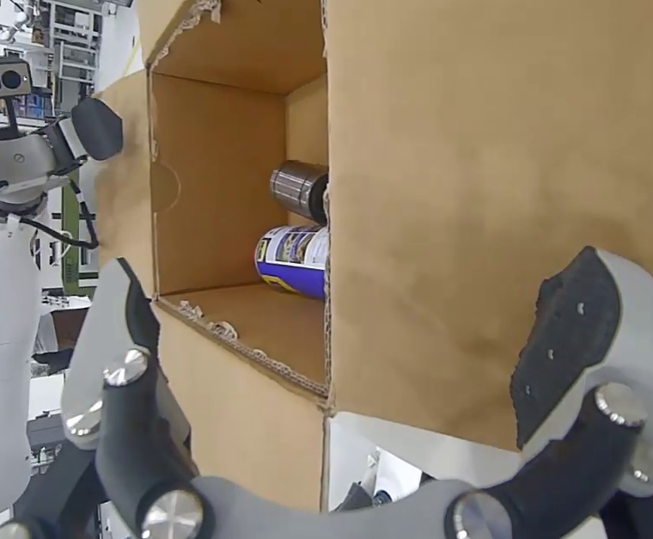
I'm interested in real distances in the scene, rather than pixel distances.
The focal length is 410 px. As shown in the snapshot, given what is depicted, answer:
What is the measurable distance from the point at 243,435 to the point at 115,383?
17.0 cm

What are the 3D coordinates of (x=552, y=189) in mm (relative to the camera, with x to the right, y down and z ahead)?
(69, -25, 120)

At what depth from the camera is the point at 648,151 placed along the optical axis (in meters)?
0.10

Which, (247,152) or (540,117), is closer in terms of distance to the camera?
(540,117)

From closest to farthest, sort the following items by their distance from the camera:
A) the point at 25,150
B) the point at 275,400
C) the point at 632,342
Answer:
the point at 632,342, the point at 275,400, the point at 25,150

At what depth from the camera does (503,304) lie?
134 mm

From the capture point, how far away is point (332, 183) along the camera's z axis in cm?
16.1

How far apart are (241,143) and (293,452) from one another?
0.34 metres

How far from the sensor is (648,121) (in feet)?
0.34

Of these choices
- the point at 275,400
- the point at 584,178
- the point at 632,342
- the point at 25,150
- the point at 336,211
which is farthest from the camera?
the point at 25,150

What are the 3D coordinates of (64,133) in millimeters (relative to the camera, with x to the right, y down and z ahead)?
(-251, -129, 382)

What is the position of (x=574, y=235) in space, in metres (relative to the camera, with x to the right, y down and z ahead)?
(0.075, -0.010, 0.119)

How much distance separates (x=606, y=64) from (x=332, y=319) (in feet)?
0.42

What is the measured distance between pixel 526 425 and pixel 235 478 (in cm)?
20.8

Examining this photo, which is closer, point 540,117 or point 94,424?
point 94,424

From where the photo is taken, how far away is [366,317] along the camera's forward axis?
0.16 meters

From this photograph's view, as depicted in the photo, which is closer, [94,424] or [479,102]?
[94,424]

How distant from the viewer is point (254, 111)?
0.45 metres

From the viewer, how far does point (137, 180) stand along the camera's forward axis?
417mm

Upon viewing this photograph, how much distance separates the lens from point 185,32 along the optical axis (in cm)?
30.7

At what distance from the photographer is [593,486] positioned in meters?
0.06

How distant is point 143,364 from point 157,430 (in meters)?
0.01

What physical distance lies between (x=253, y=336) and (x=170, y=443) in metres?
0.19
